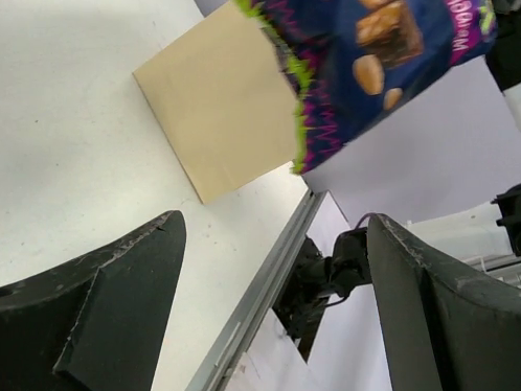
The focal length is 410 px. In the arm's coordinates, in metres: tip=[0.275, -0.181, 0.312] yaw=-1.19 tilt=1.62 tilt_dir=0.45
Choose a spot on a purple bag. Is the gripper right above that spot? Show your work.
Purple bag: at (381, 15)
Going straight down, the gripper lands: left of the picture
Offset right in the picture ≈ 0.014 m
Offset up in the picture ≈ 0.121 m
Picture right, in the arm's axes = (cos(yaw), sin(yaw)) = (cos(-1.19), sin(-1.19)) = (0.372, -0.928)
Picture up, in the arm's axes = (-sin(yaw), cos(yaw)) = (0.928, 0.372)
Move = offset right * picture right + offset up * picture up = 0.014 * (0.372, -0.928) + 0.121 * (0.928, 0.372) = (0.117, 0.032) m
Target = tip + move = (0.275, -0.181) + (0.117, 0.032) = (0.392, -0.149) m
Distance to move = sqrt(0.117^2 + 0.032^2) = 0.121 m
Lined up (within 0.02 m)? 0.121 >= 0.02, so no
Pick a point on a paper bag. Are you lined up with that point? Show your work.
Paper bag: at (224, 109)
Going straight down, the gripper lands: left of the picture
Offset right in the picture ≈ 0.108 m
Offset up in the picture ≈ 0.331 m
Picture right, in the arm's axes = (cos(yaw), sin(yaw)) = (cos(-1.19), sin(-1.19)) = (0.372, -0.928)
Picture up, in the arm's axes = (-sin(yaw), cos(yaw)) = (0.928, 0.372)
Move = offset right * picture right + offset up * picture up = 0.108 * (0.372, -0.928) + 0.331 * (0.928, 0.372) = (0.347, 0.023) m
Target = tip + move = (0.275, -0.181) + (0.347, 0.023) = (0.622, -0.158) m
Distance to move = sqrt(0.347^2 + 0.023^2) = 0.348 m
Lined up (within 0.02 m)? 0.348 >= 0.02, so no
